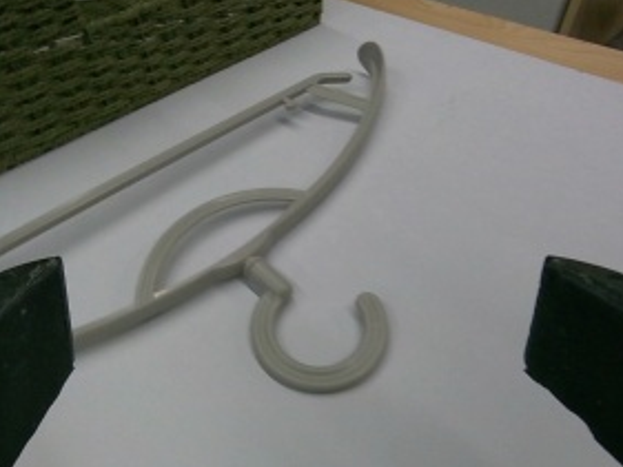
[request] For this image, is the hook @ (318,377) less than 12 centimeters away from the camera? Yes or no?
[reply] no
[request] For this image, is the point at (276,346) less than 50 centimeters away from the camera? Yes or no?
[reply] yes
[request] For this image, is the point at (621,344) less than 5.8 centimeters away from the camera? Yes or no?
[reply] no
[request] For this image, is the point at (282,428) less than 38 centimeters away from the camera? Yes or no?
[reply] yes
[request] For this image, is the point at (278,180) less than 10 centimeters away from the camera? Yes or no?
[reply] no
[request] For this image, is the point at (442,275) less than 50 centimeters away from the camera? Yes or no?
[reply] yes
